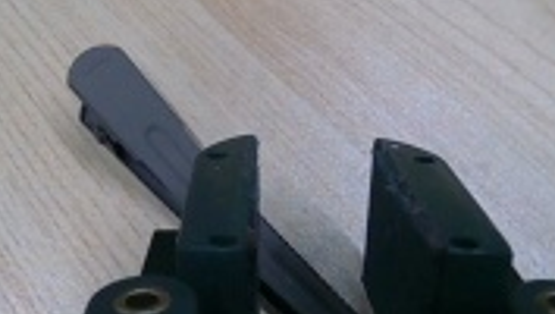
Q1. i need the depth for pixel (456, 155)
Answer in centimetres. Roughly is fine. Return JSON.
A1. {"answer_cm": 12}

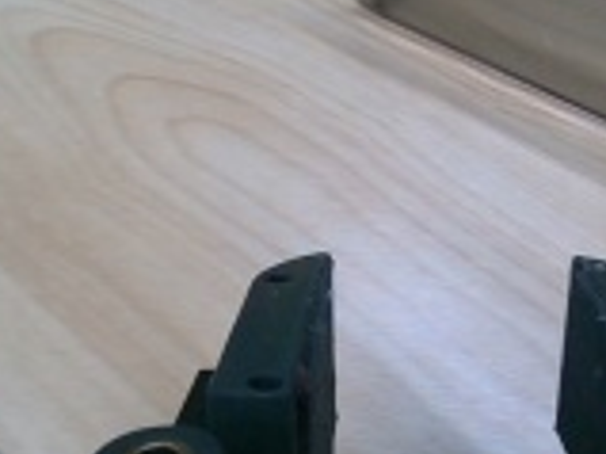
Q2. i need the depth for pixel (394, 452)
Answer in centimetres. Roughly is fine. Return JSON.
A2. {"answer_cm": 12}

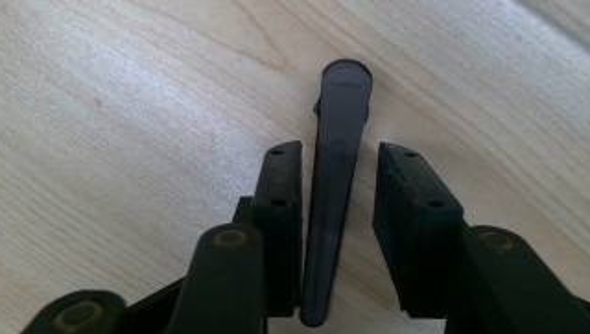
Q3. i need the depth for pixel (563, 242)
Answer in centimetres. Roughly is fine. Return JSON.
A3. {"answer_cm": 11}

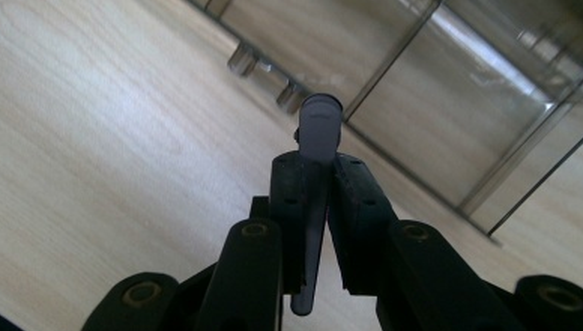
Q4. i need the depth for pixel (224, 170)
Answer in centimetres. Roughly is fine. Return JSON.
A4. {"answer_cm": 16}

